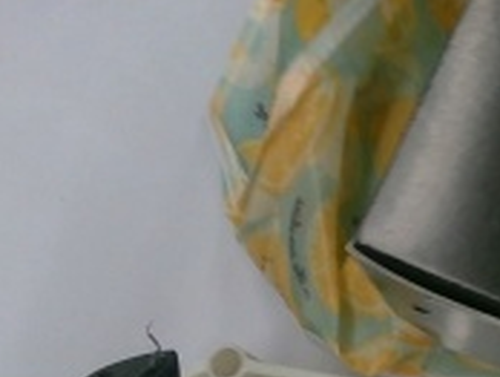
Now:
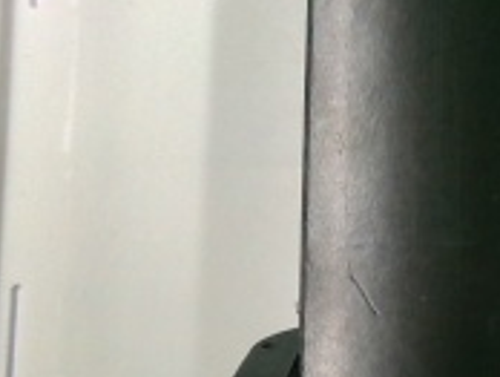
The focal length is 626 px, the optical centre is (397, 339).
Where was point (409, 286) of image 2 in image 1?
out of view
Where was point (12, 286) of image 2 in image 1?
out of view
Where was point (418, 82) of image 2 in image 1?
out of view
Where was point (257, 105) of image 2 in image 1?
out of view
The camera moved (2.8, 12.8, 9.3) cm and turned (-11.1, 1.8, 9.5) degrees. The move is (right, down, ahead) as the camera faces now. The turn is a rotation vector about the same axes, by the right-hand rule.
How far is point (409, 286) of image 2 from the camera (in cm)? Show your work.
In image 1: out of view, so can't triangulate
Depth: about 8.5 cm
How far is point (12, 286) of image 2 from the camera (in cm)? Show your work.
In image 1: out of view, so can't triangulate
Depth: about 18.0 cm
